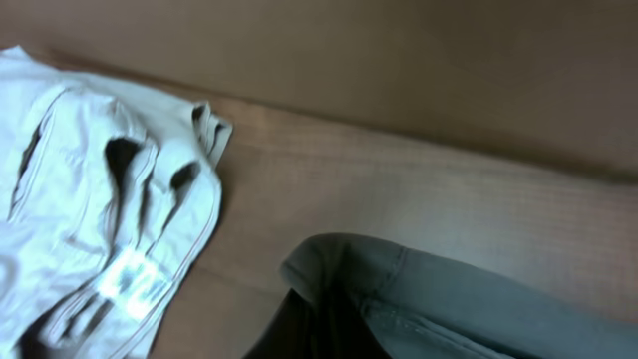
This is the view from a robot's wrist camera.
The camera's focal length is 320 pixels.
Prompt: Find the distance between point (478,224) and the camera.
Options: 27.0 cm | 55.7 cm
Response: 27.0 cm

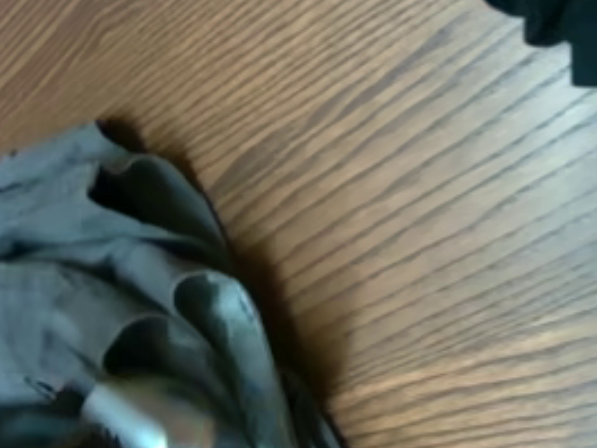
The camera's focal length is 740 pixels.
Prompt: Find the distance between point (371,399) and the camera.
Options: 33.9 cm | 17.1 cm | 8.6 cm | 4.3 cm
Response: 33.9 cm

